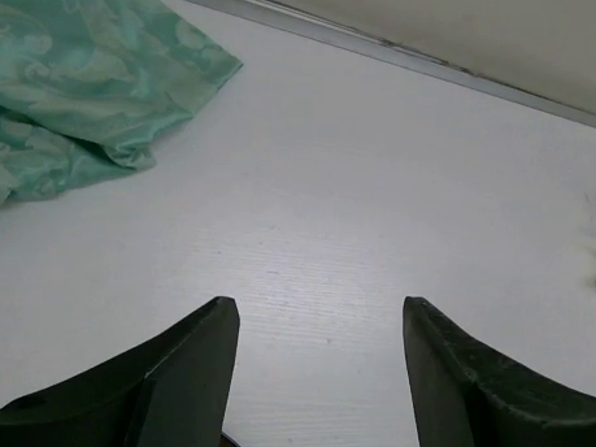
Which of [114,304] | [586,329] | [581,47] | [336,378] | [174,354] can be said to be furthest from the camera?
[581,47]

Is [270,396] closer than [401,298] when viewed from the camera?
Yes

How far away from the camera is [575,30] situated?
0.595m

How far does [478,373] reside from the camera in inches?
3.28

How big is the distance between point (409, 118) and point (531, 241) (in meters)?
0.207

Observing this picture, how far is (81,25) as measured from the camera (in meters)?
0.464

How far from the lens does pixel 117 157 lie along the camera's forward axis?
426 millimetres

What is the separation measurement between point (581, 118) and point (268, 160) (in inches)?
19.32

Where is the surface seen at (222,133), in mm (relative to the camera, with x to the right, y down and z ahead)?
(-71, -85, 493)

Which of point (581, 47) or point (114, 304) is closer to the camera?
point (114, 304)

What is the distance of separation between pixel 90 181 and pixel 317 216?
20.2cm

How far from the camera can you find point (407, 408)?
46.8cm

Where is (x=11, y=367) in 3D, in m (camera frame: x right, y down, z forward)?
(-0.206, 0.104, 0.375)

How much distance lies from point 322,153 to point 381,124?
3.54 inches

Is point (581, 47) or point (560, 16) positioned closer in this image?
point (560, 16)

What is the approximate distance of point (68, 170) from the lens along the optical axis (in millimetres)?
416

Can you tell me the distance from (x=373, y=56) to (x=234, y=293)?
1.085ft

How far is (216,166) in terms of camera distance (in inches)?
18.85

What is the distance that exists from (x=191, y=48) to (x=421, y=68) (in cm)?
27.9

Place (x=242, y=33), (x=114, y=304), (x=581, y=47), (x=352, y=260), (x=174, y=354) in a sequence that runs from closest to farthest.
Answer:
1. (x=174, y=354)
2. (x=114, y=304)
3. (x=352, y=260)
4. (x=242, y=33)
5. (x=581, y=47)

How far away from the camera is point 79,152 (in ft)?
1.381

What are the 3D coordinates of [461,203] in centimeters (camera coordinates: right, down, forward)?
(18.6, -2.3, 56.7)

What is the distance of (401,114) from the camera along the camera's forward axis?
22.98 inches
